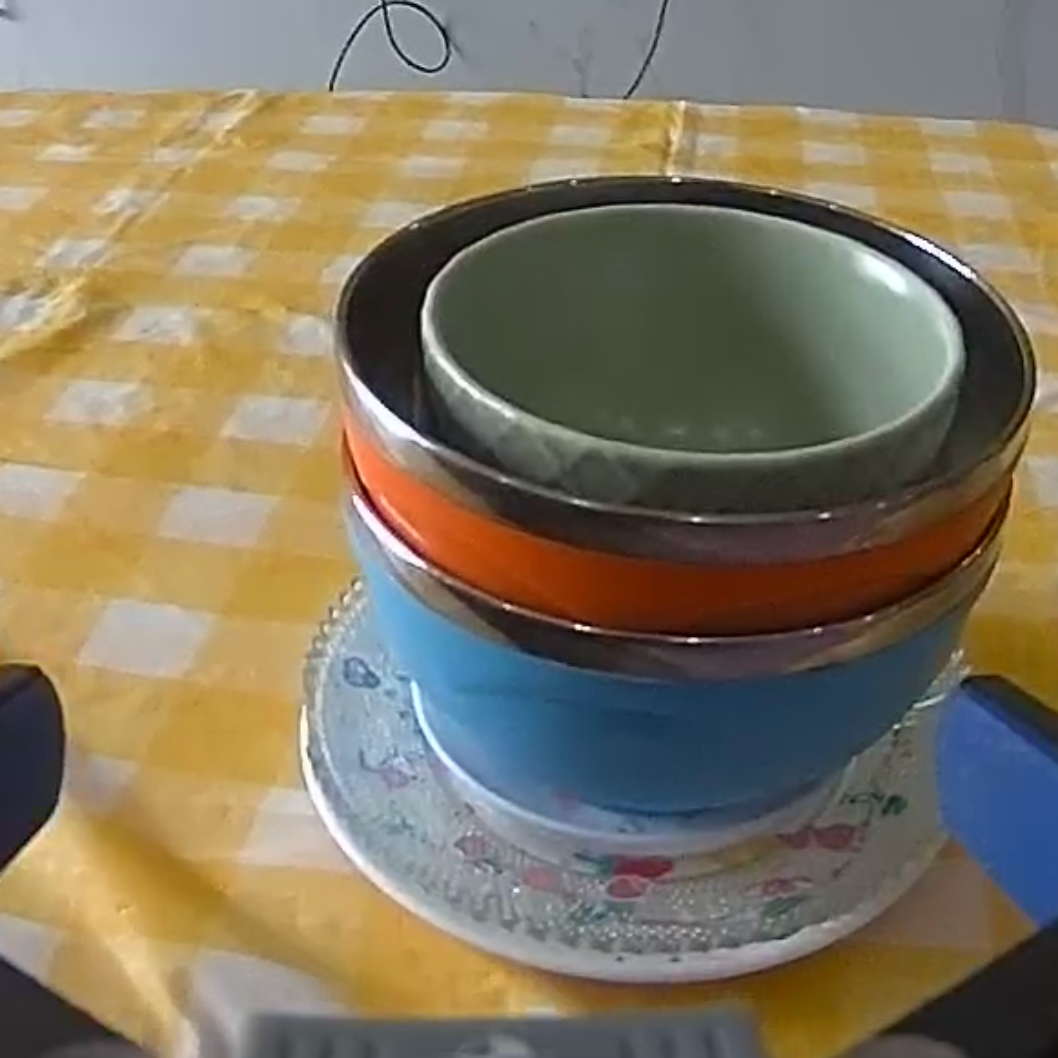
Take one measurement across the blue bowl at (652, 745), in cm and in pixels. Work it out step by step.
Physical size ≈ 8.9 cm
Edge pixels: (387, 644), (907, 711)
Apparent size = √((907 − 387)² + (711 − 644)²) = 524 px
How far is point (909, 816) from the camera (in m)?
0.25
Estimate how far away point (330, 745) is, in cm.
27.3
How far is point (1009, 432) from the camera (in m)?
0.20
